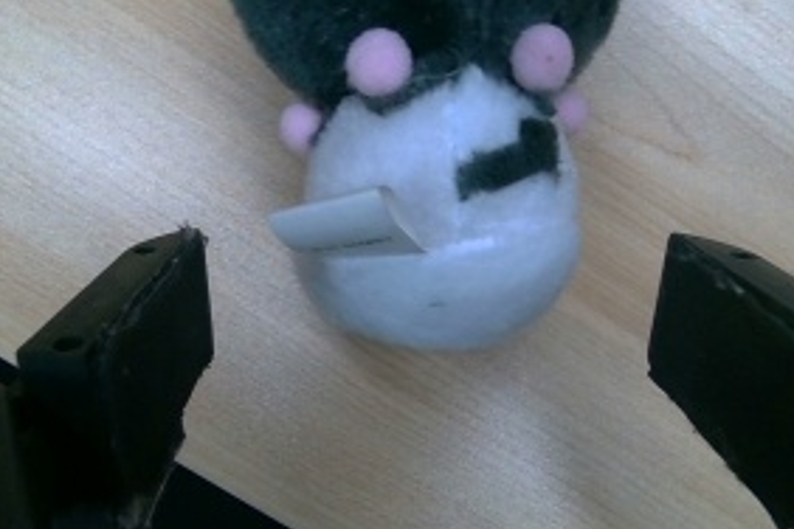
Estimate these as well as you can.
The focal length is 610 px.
At full length, the white label at column 347, row 223 measures close to 1.8 centimeters.
Looking through the camera, the small plush toy at column 426, row 12 is about 9.3 centimeters away.
From the look of it, the white label at column 347, row 223 is 8.4 centimeters from the camera.
